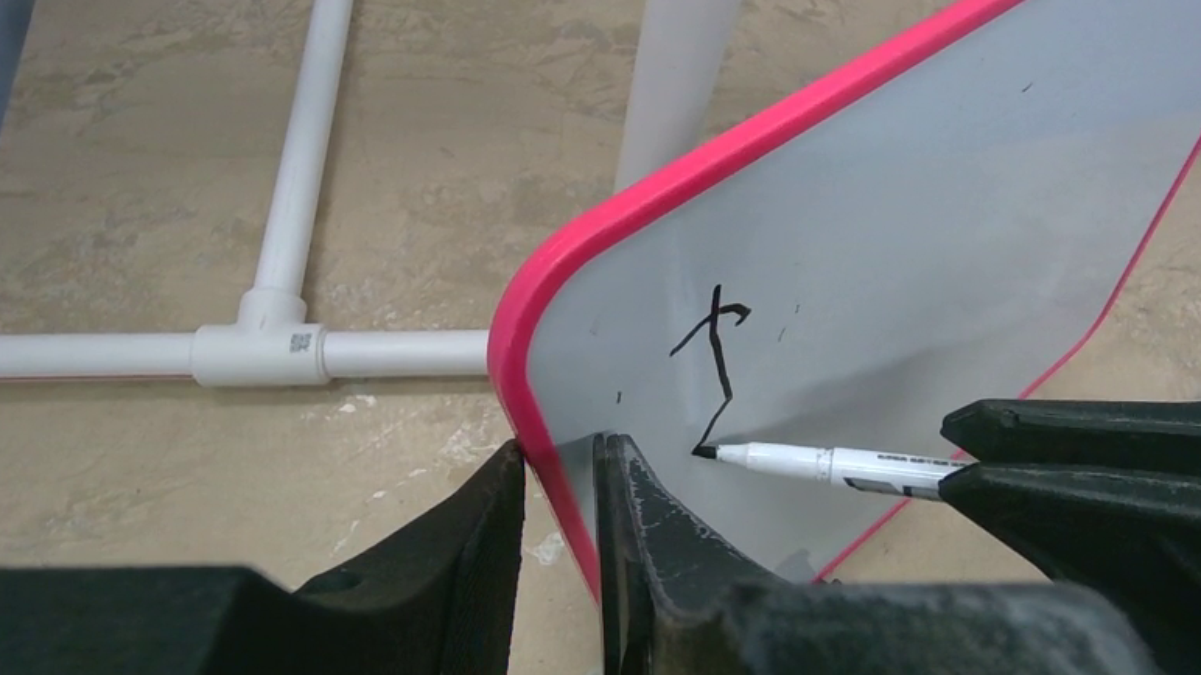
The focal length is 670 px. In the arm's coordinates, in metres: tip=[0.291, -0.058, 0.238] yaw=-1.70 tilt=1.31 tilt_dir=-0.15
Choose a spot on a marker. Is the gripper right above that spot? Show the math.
Marker: pixel (885, 473)
Spot straight below the gripper: (570, 445)
Gap right in the image: about 0.073 m
Gap up in the image: about -0.005 m
Image right, in the arm's axes = (cos(yaw), sin(yaw)) = (cos(-1.70), sin(-1.70)) = (-0.129, -0.992)
Image up, in the arm's axes = (-sin(yaw), cos(yaw)) = (0.992, -0.129)
Move = gap right * image right + gap up * image up = 0.073 * (-0.129, -0.992) + (-0.005) * (0.992, -0.129) = (-0.014, -0.072) m
New position = tip + move = (0.291, -0.058) + (-0.014, -0.072) = (0.277, -0.130) m
Length of the move = sqrt((-0.014)^2 + (-0.072)^2) = 0.073 m
Lined up (within 0.02 m)? 0.073 >= 0.02, so no
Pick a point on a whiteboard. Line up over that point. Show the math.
Whiteboard: pixel (913, 216)
Spot straight below the gripper: (570, 445)
Gap right in the image: about 0.088 m
Gap up in the image: about 0.060 m
Image right, in the arm's axes = (cos(yaw), sin(yaw)) = (cos(-1.70), sin(-1.70)) = (-0.129, -0.992)
Image up, in the arm's axes = (-sin(yaw), cos(yaw)) = (0.992, -0.129)
Move = gap right * image right + gap up * image up = 0.088 * (-0.129, -0.992) + 0.060 * (0.992, -0.129) = (0.048, -0.095) m
New position = tip + move = (0.291, -0.058) + (0.048, -0.095) = (0.339, -0.153) m
Length of the move = sqrt(0.048^2 + (-0.095)^2) = 0.106 m
Already lined up (within 0.02 m)? 0.106 >= 0.02, so no
